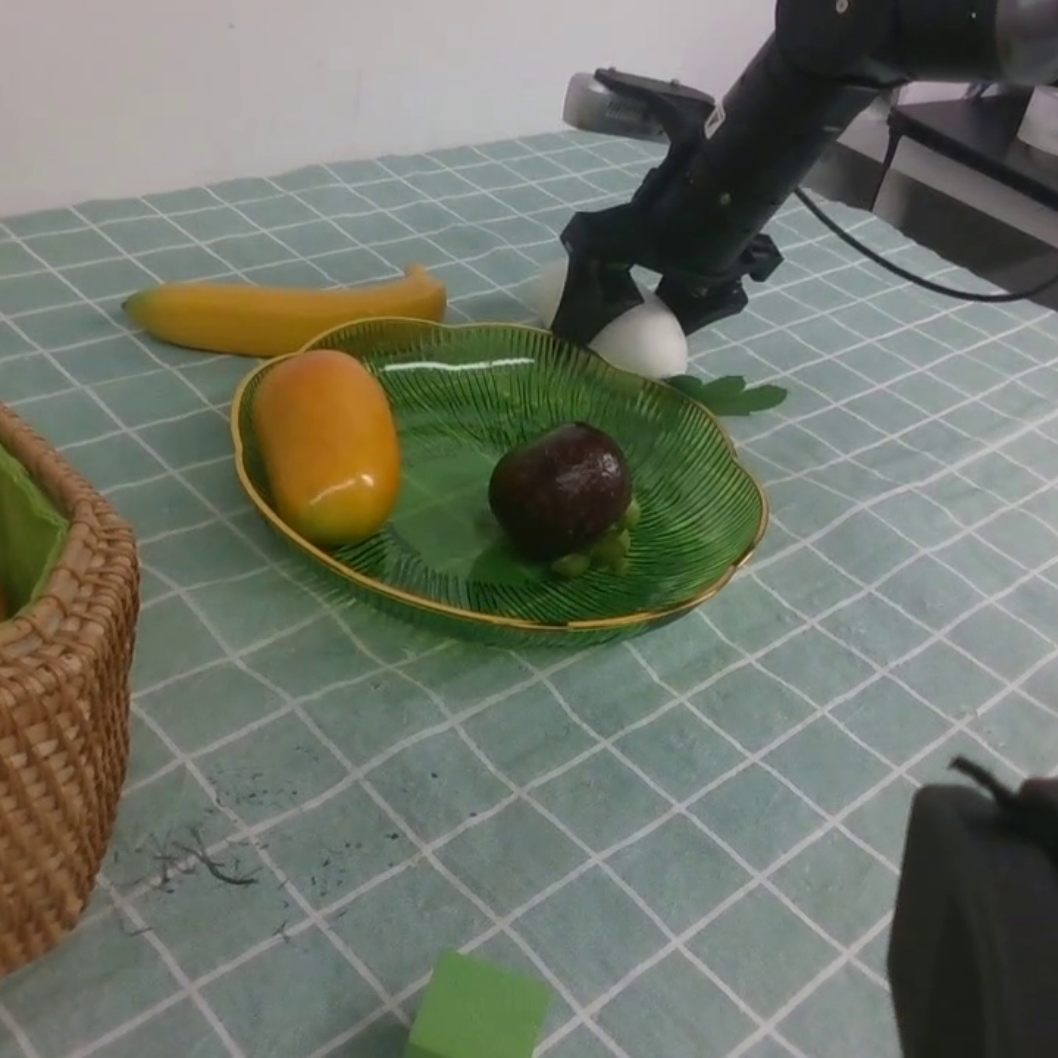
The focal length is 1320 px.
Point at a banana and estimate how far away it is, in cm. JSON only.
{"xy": [218, 318], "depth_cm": 72.5}
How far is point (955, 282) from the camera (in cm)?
108.3
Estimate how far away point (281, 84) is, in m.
0.92
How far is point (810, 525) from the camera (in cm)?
72.7
